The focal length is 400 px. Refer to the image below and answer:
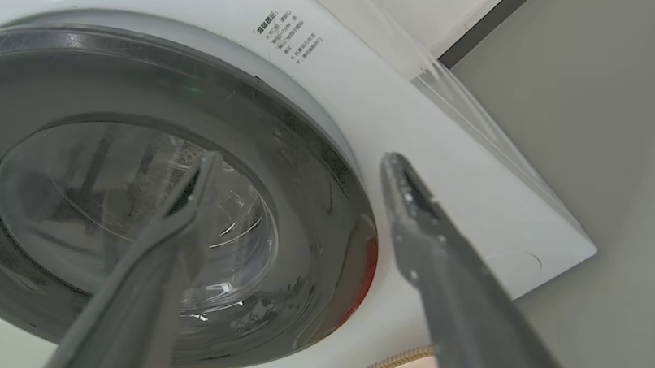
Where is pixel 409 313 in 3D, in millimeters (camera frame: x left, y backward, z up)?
(-111, -582, -177)

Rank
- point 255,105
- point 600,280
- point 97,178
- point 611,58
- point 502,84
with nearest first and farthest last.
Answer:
1. point 255,105
2. point 97,178
3. point 600,280
4. point 611,58
5. point 502,84

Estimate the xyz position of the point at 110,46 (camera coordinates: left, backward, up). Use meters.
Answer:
(0.148, -0.253, 0.093)

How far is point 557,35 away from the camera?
780 mm

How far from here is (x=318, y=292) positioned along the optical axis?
462mm

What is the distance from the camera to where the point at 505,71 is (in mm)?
845

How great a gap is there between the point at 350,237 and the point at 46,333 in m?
0.414

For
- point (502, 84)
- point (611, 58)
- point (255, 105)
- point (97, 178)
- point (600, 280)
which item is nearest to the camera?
point (255, 105)

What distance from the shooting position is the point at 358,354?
2.123 feet

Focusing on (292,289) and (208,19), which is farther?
(292,289)

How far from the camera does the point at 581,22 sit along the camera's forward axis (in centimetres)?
74.9

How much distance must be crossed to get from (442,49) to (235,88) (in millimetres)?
803

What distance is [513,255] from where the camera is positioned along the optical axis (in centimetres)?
52.0

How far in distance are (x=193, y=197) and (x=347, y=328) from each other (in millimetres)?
544

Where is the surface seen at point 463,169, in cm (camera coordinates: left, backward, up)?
(-13.8, -41.9, 1.6)

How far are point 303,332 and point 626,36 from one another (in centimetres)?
69.4

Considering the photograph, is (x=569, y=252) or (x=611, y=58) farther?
(x=611, y=58)

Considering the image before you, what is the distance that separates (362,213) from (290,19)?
6.98 inches

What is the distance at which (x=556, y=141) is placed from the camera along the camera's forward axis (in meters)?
0.681

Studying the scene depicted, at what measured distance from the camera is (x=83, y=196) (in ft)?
1.489

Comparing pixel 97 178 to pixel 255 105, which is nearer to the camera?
pixel 255 105

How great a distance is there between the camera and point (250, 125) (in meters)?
0.305

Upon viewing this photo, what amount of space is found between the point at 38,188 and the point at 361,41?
0.376 m
